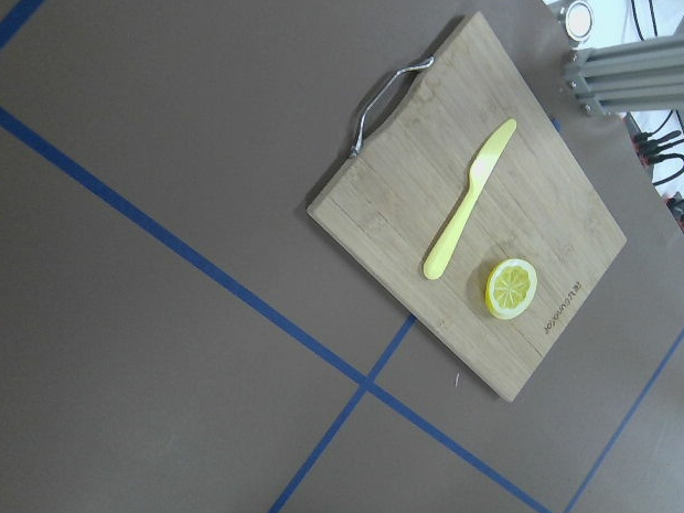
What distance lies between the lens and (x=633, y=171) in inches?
23.99

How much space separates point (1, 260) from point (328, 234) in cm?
24.7

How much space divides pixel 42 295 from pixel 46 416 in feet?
0.312

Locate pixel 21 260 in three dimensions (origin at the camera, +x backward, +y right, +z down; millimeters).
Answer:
(-360, -226, 3)

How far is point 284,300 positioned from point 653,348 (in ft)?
1.772

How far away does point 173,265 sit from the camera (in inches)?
15.93

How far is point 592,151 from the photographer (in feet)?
1.877

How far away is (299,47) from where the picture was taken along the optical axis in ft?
1.357

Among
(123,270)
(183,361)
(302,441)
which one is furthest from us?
(302,441)

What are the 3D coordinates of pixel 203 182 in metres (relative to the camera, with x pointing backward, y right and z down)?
(-0.402, -0.108, -0.058)

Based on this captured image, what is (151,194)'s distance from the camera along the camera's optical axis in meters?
0.388

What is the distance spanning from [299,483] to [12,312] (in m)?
0.294

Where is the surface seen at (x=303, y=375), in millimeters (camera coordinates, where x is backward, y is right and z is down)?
(-474, -35, 110)

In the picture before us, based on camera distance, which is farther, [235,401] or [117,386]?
[235,401]

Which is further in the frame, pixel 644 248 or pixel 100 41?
pixel 644 248

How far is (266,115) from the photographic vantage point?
1.354ft

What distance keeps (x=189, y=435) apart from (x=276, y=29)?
1.122 ft

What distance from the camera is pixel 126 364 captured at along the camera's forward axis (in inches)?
15.90

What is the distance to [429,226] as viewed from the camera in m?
0.484

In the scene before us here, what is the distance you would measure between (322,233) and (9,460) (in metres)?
0.299

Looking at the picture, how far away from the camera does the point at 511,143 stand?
0.507 metres

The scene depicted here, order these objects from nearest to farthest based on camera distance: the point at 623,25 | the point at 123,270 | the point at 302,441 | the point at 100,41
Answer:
the point at 100,41 → the point at 123,270 → the point at 302,441 → the point at 623,25

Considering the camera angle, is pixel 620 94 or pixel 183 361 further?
pixel 620 94
